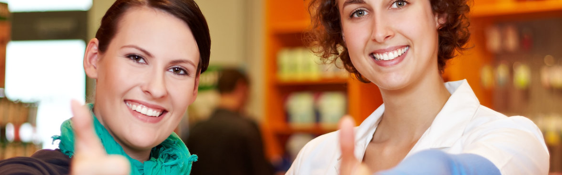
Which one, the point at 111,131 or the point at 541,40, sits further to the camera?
the point at 541,40

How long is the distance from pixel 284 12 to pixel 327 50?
11.4 feet

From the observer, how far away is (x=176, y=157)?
1.51 meters

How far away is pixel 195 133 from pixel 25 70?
3.41 metres

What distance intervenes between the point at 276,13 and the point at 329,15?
3492 millimetres

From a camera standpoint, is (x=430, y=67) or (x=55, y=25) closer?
(x=430, y=67)

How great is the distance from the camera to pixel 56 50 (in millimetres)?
6873

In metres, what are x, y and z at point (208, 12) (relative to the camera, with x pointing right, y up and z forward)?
(-0.64, 0.66, 6.12)

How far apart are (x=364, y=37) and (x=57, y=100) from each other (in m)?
5.58

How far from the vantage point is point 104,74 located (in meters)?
1.38

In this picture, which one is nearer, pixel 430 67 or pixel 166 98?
pixel 166 98

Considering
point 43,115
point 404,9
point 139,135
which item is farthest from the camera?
point 43,115

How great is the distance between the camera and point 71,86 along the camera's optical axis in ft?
22.8

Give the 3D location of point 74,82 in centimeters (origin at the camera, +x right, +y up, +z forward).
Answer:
(-207, 5, 692)

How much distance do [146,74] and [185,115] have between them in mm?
4588

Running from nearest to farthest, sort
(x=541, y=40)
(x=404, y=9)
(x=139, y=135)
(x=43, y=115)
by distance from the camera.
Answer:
(x=139, y=135)
(x=404, y=9)
(x=541, y=40)
(x=43, y=115)

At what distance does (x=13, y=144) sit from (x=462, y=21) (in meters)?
3.61

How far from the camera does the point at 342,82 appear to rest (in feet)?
17.6

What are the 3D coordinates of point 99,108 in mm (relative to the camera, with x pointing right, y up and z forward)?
(-368, -42, 1394)

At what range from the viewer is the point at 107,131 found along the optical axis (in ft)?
4.44

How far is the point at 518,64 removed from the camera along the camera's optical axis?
193 inches

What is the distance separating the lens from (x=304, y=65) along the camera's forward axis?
5372 mm

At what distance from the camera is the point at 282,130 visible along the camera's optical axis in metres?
5.49
